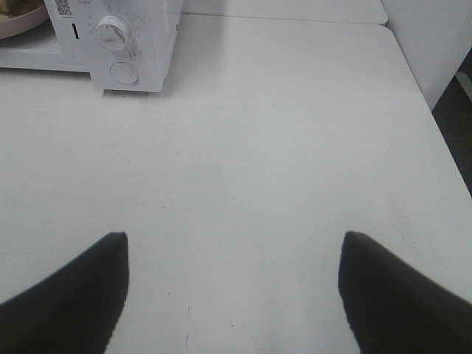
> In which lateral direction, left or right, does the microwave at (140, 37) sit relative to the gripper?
Pretty sure it's left.
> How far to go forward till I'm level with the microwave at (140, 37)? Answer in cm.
I'd say 37.7cm.
